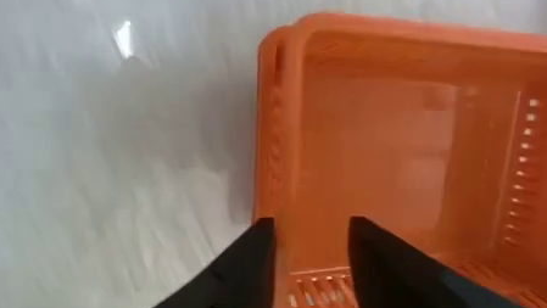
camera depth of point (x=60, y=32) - 7.0 in
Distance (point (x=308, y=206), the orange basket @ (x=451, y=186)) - 3.0 in
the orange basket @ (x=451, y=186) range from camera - 7.9 in
